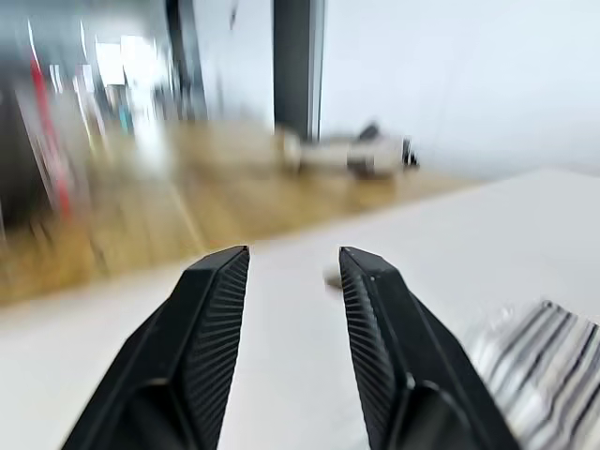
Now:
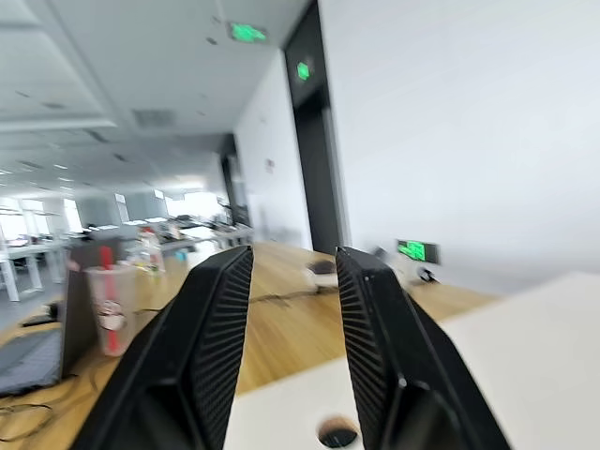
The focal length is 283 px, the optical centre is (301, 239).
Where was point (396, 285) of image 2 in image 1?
on the gripper
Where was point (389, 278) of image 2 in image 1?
on the gripper
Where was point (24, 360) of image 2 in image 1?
out of view
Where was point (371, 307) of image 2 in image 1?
on the gripper
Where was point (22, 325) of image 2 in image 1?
out of view
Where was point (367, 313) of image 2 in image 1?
on the gripper
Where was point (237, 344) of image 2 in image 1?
on the gripper
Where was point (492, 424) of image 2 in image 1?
on the gripper
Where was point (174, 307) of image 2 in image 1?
on the gripper
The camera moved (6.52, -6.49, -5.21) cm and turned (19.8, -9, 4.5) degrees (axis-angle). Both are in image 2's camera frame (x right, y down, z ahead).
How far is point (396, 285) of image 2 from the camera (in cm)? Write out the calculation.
Match in image 1: it moves with the camera, so can't triangulate
Depth by eye ≈ 6.7 cm
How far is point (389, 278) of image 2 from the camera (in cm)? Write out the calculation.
Match in image 1: it moves with the camera, so can't triangulate
Depth by eye ≈ 6.8 cm
